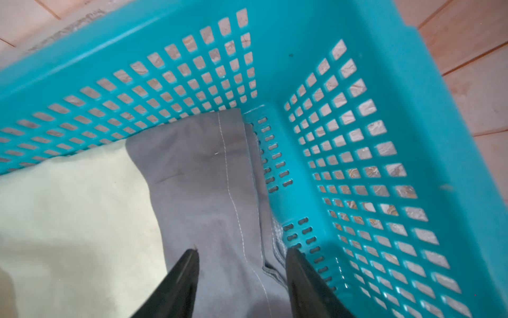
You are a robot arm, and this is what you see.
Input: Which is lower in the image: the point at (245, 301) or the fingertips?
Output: the point at (245, 301)
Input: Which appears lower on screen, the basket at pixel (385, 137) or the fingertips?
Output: the fingertips
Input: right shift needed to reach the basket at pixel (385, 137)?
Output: yes
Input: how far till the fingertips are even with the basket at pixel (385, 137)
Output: 1.9 centimetres
